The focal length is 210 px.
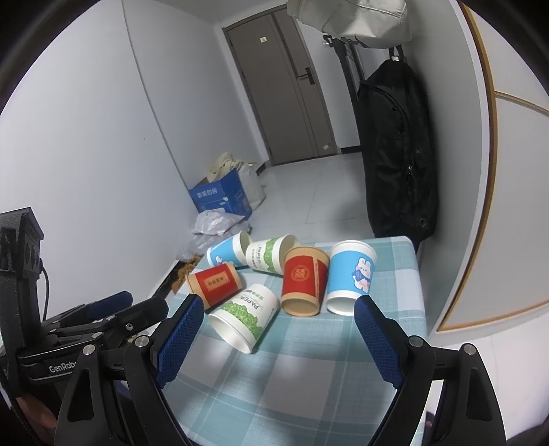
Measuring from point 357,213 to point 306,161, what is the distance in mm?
1382

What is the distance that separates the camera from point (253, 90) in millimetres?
2009

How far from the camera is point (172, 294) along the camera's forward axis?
41.74 inches

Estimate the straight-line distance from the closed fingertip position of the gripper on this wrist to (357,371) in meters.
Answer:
0.149

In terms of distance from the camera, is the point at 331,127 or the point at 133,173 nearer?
the point at 133,173

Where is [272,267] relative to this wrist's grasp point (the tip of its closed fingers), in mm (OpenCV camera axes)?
(-10, 9, 200)

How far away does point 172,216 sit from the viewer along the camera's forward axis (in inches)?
46.79

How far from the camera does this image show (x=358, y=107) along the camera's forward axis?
43.0cm

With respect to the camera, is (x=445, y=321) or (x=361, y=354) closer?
(x=361, y=354)

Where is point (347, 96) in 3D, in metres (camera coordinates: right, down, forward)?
(0.721, -1.490, 1.782)

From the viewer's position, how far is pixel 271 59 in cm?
171.7

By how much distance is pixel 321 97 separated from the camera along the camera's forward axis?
188.0 centimetres

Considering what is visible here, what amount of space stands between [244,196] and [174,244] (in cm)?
59.0

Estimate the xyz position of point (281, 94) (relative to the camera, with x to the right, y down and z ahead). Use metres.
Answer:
(0.033, -1.598, 1.973)

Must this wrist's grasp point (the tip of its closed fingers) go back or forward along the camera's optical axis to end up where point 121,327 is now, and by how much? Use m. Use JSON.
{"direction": "back", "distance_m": 0.037}

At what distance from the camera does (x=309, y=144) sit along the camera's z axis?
2.268 m

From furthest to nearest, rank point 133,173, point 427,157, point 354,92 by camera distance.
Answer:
point 133,173
point 354,92
point 427,157

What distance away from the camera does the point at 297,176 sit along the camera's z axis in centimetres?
197.1

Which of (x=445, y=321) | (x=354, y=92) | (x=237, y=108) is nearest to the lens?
(x=445, y=321)

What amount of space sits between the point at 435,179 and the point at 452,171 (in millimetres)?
75

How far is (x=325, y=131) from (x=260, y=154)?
846 millimetres

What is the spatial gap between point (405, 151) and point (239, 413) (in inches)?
18.40

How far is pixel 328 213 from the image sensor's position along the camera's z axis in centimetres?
126.8

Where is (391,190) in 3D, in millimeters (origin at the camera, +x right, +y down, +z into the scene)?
(228, -97, 378)

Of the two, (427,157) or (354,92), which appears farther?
(354,92)

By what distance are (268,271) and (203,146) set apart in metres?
1.510

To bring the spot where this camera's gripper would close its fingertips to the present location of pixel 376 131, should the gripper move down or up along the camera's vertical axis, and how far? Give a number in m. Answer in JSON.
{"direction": "up", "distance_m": 0.242}
